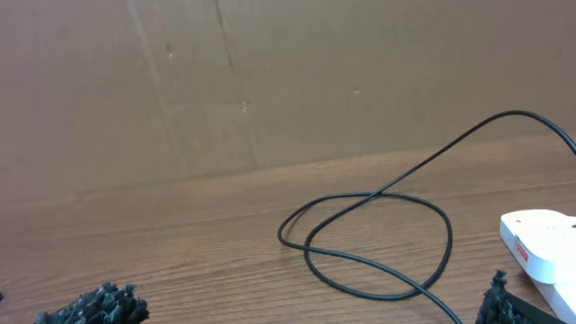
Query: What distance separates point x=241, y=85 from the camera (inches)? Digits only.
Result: 24.1
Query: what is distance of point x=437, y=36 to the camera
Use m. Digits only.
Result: 0.538
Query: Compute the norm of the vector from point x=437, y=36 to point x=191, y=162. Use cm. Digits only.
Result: 47.3
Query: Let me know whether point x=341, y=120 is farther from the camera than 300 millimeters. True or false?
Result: True.
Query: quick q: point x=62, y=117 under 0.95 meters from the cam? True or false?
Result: True.
